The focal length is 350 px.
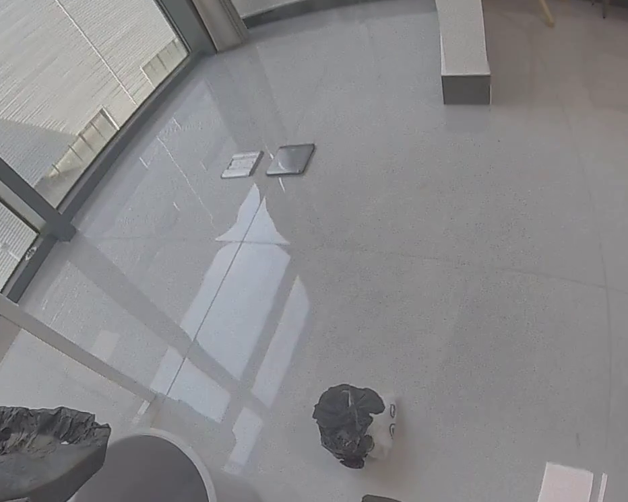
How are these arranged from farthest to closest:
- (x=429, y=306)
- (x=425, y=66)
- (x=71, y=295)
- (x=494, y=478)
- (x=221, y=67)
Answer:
(x=221, y=67) → (x=425, y=66) → (x=71, y=295) → (x=429, y=306) → (x=494, y=478)

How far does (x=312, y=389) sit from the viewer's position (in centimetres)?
59.7

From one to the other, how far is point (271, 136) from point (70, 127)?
3.048 feet

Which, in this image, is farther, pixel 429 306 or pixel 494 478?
pixel 429 306

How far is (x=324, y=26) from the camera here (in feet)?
5.763

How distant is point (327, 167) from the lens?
98.7 centimetres

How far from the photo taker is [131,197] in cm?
118.7

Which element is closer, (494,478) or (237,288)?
(494,478)

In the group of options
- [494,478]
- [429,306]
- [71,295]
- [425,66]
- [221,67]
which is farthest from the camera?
[221,67]

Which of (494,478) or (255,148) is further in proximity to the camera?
(255,148)

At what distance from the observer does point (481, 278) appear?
672mm

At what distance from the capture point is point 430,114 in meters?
1.038

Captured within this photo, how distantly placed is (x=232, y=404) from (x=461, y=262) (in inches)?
20.64

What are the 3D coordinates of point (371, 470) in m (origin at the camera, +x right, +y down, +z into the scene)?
(0.110, 0.331, 0.491)

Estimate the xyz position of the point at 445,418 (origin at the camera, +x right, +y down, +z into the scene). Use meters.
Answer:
(0.224, 0.250, 0.525)

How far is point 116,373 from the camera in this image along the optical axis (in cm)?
55.1

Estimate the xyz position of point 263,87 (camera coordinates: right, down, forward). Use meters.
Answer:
(-0.178, -0.689, 1.446)

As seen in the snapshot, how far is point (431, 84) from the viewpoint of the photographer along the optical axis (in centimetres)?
114.5

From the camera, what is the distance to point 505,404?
0.520m

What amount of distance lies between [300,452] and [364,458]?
12.6cm

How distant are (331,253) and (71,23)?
1621 mm

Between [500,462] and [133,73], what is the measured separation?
207.1 cm

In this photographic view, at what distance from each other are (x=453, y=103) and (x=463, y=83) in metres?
0.069
